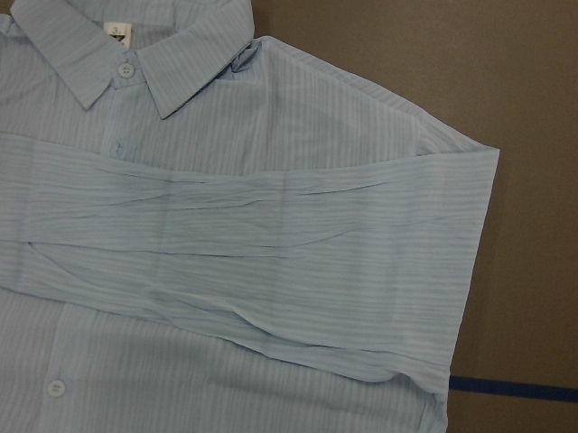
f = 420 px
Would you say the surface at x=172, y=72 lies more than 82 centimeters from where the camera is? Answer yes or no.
No

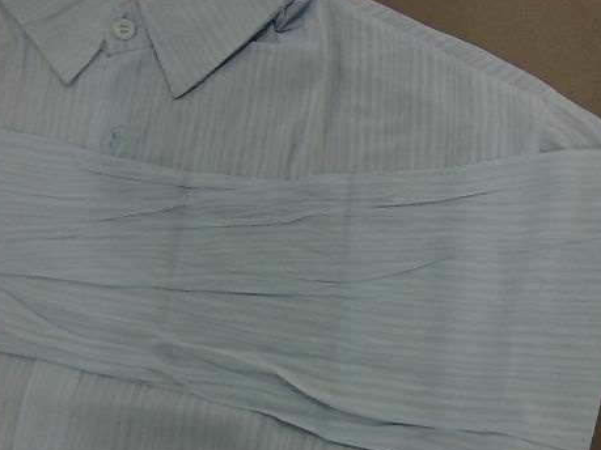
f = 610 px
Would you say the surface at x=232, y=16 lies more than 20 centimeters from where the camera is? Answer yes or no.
Yes

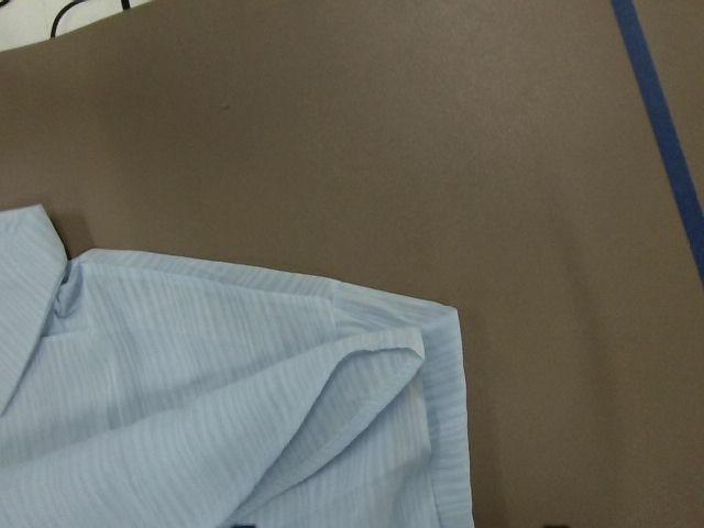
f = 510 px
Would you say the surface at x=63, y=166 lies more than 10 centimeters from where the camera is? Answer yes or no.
Yes

